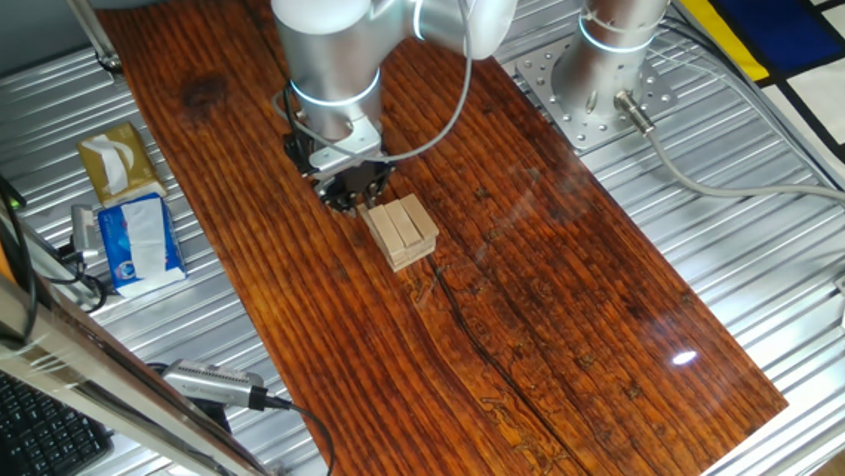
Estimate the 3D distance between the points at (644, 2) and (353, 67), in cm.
49.9
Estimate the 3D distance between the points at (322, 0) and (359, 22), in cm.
5.2
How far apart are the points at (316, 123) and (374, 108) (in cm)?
6.9
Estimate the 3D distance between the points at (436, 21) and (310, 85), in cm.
14.9
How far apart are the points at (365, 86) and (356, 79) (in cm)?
2.2
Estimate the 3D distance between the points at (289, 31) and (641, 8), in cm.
56.5
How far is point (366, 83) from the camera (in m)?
0.745
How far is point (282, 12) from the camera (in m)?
0.644
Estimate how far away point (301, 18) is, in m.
0.637
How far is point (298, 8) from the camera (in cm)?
62.7
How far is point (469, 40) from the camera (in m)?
0.717
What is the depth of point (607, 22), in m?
1.041
